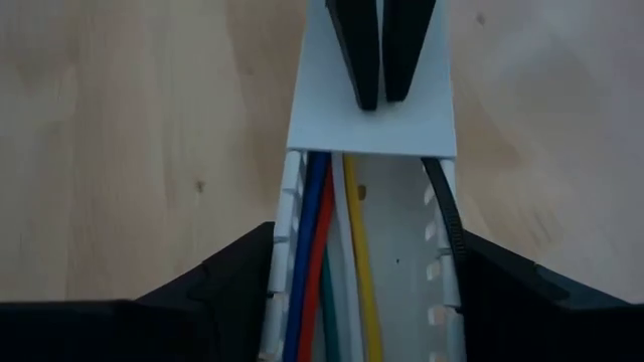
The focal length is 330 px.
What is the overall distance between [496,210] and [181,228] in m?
0.135

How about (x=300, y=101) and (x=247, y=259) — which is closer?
(x=247, y=259)

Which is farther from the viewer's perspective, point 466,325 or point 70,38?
point 70,38

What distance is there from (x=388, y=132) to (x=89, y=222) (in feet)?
0.453

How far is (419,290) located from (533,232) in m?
0.054

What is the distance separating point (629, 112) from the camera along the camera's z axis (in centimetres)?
15.4

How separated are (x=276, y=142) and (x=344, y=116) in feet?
0.200

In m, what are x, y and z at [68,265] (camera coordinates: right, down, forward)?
(-0.110, 0.035, 0.139)

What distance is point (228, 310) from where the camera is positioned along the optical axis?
0.068 meters

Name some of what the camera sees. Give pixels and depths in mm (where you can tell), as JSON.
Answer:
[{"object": "channel", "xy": [400, 287], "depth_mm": 124}, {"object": "cables", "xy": [318, 253]}]

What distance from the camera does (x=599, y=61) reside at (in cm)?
16.8

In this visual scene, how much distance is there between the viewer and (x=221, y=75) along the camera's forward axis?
0.586 feet

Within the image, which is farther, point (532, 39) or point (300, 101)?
point (532, 39)

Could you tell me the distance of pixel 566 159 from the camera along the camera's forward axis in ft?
0.478

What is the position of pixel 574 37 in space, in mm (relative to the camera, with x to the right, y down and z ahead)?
(134, -79, 176)

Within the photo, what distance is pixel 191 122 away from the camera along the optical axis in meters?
0.167

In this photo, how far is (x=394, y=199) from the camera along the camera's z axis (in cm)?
14.0

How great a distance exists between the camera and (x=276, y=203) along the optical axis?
0.145m
